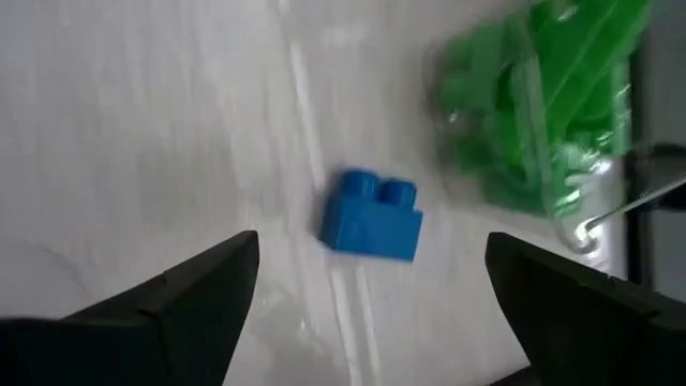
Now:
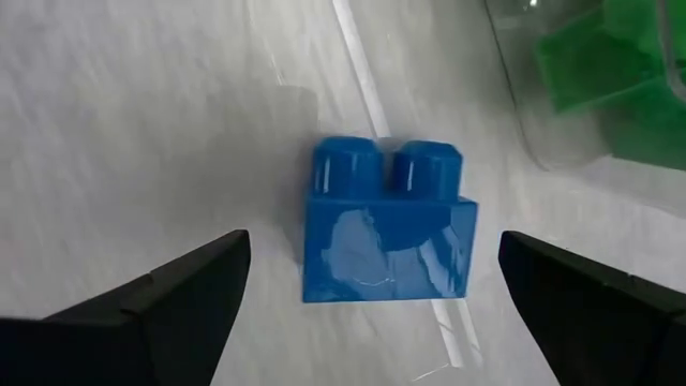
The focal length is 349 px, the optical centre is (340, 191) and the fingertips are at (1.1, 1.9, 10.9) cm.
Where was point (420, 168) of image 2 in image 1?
[398, 192]
